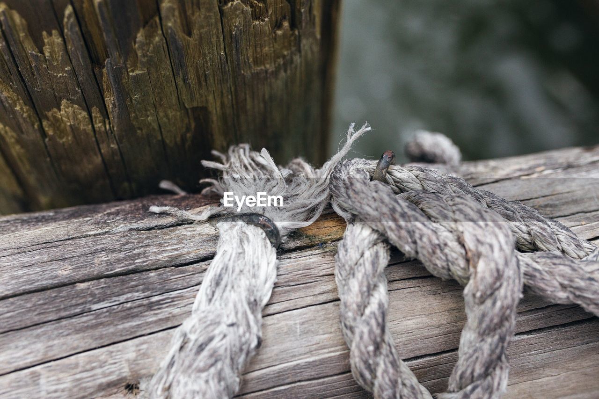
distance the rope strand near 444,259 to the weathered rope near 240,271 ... 8 centimetres
